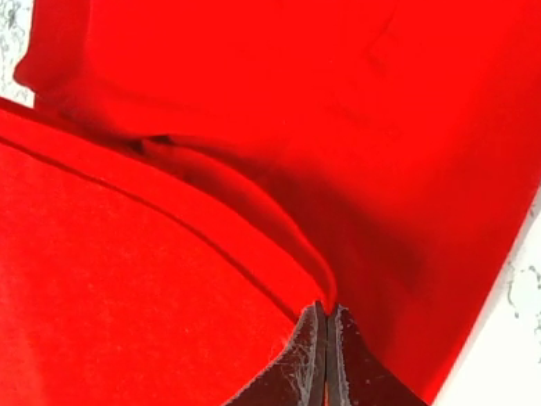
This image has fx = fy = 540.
**How far away does the spot at pixel 10,229 sit from the point where this was shot? A rough figure will do. Reply in plain English.**
It's about 264 millimetres away.

**what depth is the spot at pixel 134,29 at
A rough figure will do. Reply in plain English.**
Approximately 244 millimetres.

**Depth reading at the spot at pixel 166,46? A rough figure will do. Reply in plain English.**
It's roughly 234 millimetres from the lens.

**Roughly how far is the spot at pixel 343,121 from the spot at pixel 10,229 in the actual scene? A rough figure will do. Reply in plain English.**
About 168 millimetres apart.

